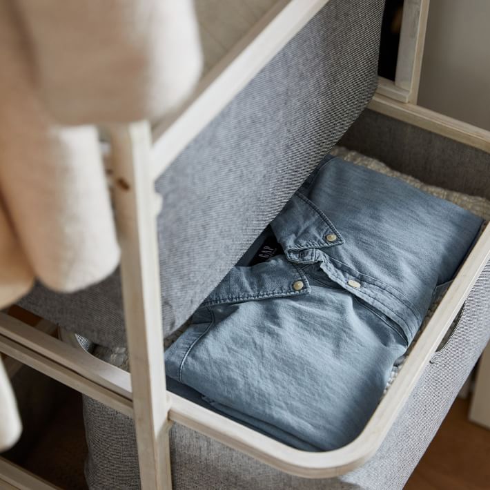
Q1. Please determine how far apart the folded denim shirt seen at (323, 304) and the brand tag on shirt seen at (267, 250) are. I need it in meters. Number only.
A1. 0.10

